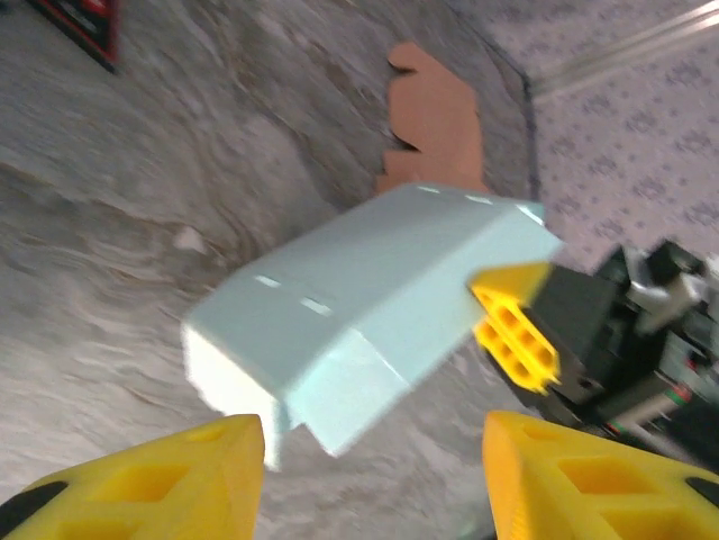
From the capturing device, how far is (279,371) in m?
0.19

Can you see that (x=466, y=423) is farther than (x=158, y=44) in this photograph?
Yes

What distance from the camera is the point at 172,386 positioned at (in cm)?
30.1

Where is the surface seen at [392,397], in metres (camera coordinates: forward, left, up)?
(0.196, -0.012, -0.056)

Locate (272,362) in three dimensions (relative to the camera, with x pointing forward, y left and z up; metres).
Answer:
(0.198, 0.042, -0.041)

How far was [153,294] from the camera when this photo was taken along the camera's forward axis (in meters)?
0.30

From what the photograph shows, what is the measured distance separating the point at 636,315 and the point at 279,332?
0.581 feet

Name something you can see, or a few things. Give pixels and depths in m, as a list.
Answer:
- pale blue paper box (382, 281): 0.231 m

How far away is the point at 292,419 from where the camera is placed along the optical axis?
0.626ft

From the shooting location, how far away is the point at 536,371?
20.9cm

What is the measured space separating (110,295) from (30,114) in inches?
4.61

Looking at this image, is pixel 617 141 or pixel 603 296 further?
pixel 617 141

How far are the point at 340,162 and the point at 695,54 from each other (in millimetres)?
644

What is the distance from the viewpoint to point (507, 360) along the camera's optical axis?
0.23 m

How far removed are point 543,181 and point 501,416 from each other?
845mm

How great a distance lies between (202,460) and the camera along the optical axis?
0.07 m

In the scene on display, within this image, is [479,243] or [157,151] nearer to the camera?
[479,243]

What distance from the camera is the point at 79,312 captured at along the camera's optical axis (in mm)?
267
